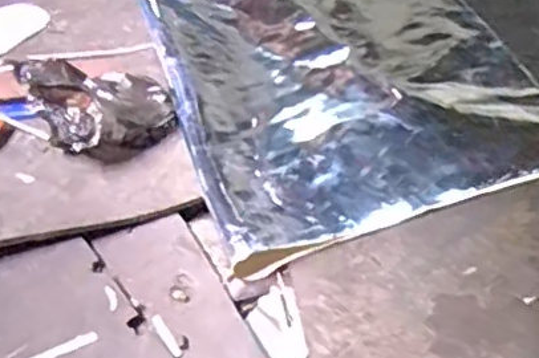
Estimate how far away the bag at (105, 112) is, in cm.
101.8
